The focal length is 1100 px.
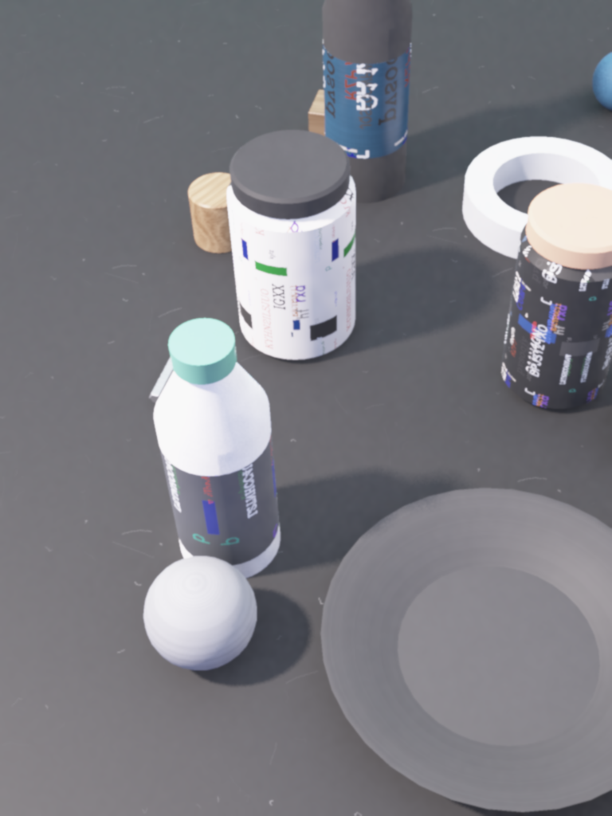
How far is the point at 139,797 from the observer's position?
522 millimetres

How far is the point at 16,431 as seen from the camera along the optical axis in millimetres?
677

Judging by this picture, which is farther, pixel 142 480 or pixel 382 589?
pixel 142 480

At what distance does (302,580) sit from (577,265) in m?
0.225

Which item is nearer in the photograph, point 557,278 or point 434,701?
point 434,701

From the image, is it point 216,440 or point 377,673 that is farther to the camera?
point 377,673

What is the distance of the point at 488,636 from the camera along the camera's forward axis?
1.865 feet

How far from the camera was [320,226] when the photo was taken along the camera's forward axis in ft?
2.053

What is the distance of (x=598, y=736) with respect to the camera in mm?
524

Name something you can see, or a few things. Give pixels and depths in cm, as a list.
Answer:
- plate (480, 647): 56.4 cm
- jar (293, 242): 62.9 cm

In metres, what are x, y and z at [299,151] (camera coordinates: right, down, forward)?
(-0.004, -0.149, 0.640)

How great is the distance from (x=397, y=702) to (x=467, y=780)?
0.175ft

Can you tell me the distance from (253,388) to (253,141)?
0.628ft

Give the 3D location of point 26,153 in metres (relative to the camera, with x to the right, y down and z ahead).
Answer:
(-0.221, -0.201, 0.868)

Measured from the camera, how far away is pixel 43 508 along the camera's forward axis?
0.637m

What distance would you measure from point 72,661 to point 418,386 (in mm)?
270

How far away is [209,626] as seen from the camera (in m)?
0.528

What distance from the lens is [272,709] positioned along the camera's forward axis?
1.803 feet
